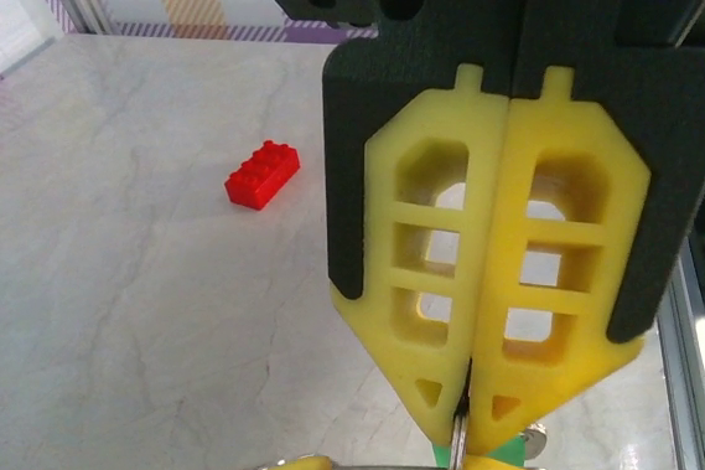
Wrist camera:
Input: Determine the length of the bright red plastic brick.
Output: 67 mm
Input: Could you tell me the width of the bright red plastic brick?
Output: 35 mm
Input: Where along the depth axis is the bright red plastic brick, counting from the camera?
Output: 387 mm
